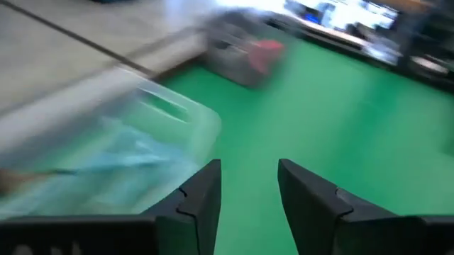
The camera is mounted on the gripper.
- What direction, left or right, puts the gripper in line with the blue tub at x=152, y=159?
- left
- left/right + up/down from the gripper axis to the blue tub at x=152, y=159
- left by 9.8 cm, down by 6.7 cm
